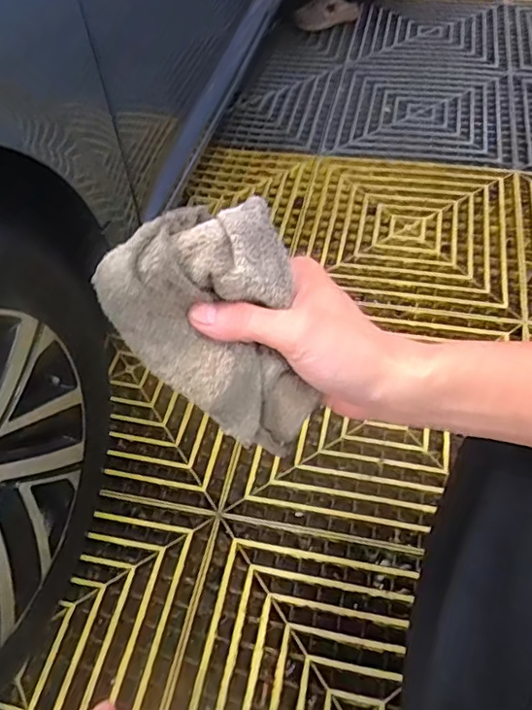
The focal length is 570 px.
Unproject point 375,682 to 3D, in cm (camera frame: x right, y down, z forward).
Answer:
(14.5, 43.4, 75.5)

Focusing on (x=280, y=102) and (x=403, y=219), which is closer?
(x=403, y=219)

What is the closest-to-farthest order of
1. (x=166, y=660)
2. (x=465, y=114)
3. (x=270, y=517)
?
1. (x=166, y=660)
2. (x=270, y=517)
3. (x=465, y=114)

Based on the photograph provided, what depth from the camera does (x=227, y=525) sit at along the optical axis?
3.031ft

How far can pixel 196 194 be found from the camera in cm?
145.2

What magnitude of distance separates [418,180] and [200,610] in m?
1.042

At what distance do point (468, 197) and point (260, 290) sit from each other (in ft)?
3.664

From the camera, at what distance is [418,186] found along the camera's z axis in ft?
4.377

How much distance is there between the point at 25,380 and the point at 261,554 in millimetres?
438

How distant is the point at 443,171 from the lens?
53.11 inches

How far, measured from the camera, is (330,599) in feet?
2.720

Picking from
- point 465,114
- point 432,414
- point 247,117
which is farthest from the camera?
point 247,117

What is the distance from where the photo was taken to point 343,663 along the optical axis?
77.2 centimetres

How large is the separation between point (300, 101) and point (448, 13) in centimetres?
66.6

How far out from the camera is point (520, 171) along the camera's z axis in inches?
50.66

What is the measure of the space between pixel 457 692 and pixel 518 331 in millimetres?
794

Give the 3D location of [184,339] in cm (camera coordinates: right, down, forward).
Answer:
(-4.6, -0.9, 32.8)

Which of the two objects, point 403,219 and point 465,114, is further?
point 465,114

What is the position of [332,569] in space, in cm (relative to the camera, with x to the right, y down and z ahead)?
(10.0, 32.2, 85.6)

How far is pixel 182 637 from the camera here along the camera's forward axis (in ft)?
2.712

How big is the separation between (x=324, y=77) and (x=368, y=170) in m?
0.526

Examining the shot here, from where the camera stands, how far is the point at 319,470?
94.8cm

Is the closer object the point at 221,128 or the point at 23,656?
the point at 23,656
